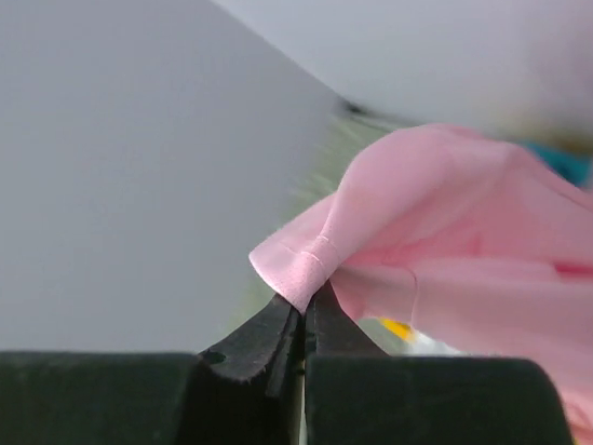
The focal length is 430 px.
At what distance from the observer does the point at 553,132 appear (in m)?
0.420

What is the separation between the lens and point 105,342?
754 mm

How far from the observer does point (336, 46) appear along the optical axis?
1.779ft

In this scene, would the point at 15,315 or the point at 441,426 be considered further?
the point at 15,315

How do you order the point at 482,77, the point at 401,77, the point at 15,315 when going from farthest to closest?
the point at 15,315
the point at 401,77
the point at 482,77

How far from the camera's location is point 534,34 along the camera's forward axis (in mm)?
288

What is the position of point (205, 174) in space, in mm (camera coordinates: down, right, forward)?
(-82, -154, 739)

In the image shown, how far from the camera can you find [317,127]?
806 mm

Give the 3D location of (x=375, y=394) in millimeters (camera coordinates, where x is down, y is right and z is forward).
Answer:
(13, 6, 31)

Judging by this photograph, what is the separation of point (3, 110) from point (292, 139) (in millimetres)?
438

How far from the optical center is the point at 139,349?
0.797 meters

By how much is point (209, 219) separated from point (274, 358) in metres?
0.715

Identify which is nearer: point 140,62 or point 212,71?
point 140,62

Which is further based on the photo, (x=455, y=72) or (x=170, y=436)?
(x=455, y=72)

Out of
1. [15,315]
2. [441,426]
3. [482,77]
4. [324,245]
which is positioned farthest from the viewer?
[15,315]

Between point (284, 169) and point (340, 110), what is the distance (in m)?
0.152

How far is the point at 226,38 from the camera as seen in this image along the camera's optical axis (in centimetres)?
67.2

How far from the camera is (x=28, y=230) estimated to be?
24.61 inches

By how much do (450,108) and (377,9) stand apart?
0.190 meters

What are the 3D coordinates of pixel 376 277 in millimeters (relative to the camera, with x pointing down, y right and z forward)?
(20, 30, 156)

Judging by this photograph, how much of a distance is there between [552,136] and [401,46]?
0.185 meters

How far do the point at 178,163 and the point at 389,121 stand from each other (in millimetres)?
350

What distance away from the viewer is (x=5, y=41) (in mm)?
535
